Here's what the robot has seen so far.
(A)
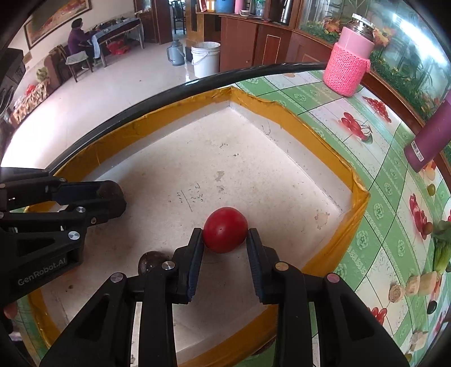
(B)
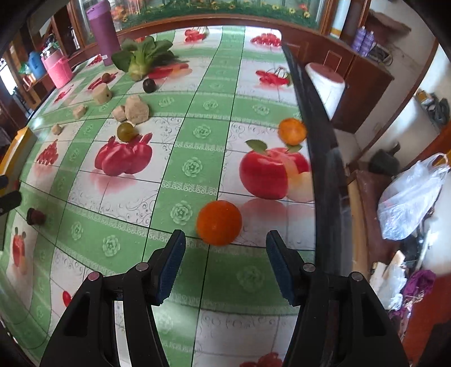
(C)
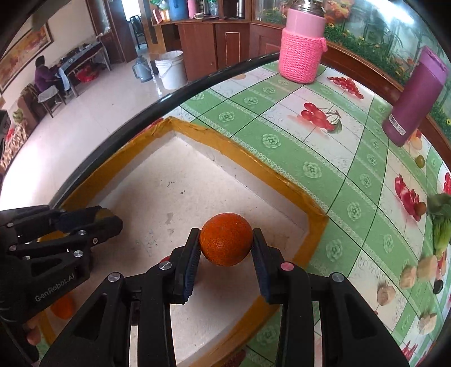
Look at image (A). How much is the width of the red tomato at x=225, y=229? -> 3.2 centimetres.
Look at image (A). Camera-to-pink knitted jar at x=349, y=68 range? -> 19.5 centimetres.
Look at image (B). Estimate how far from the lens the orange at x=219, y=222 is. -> 12.3 centimetres.
